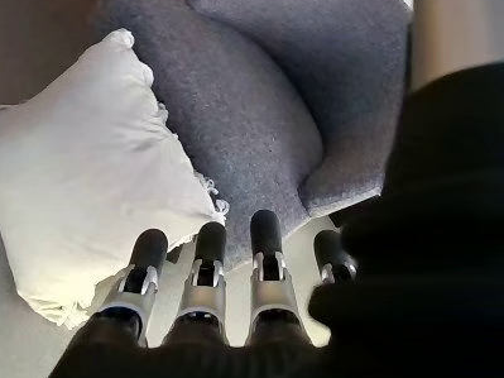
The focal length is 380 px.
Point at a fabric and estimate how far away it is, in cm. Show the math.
Pixel: (82, 170)
Edges: (2, 238), (168, 131)
Size in pixels = √((168 - 2)² + (238 - 131)²) = 197 px
Real size ≈ 30.7 cm
Distance = focal length · real size / size in pixels = 380 · 30.7 / 197 = 59.2 cm
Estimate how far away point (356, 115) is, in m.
1.012
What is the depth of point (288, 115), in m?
0.922
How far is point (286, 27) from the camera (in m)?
1.045
